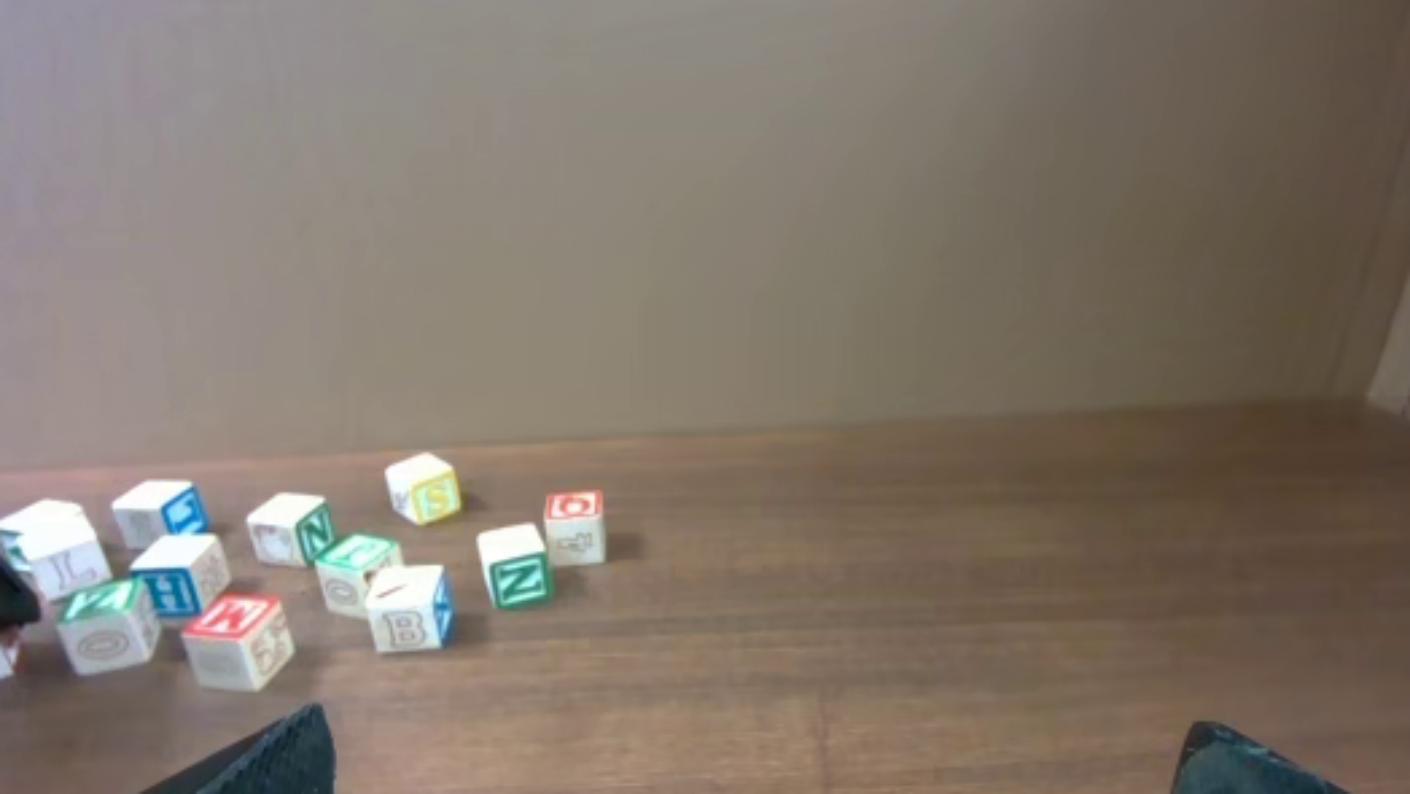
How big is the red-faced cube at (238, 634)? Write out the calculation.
Actual span: about 4.2 cm
Endpoints: (238, 596), (238, 690)
Span in the image = 690 - 596 = 94 px
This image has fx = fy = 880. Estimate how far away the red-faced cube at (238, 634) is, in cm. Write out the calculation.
Distance from the camera = focal length * actual span / span in the image = 880 * 4.2 / 94 = 39.3 cm
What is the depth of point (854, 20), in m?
0.53
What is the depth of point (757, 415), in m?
0.64
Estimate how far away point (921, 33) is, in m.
0.54
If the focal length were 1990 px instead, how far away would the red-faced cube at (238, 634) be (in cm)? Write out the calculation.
Distance from the camera = focal length * actual span / span in the image = 1990 * 4.2 / 94 = 88.9 cm
